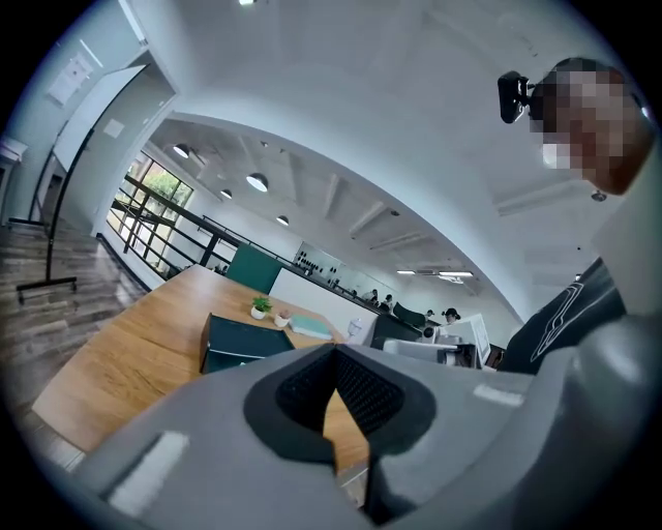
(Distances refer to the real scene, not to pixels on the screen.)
point-to-point distance pixel [323, 261]–pixel [234, 241] ... 5.72 m.
farther from viewpoint pixel [266, 332] vs pixel [316, 292] ... Pixel [316, 292].
farther from viewpoint pixel [434, 298] vs pixel [423, 168] ... Pixel [434, 298].
distance camera to pixel [234, 241] ... 1.29 m.
lens-to-pixel [193, 319] distance ... 0.38 m.
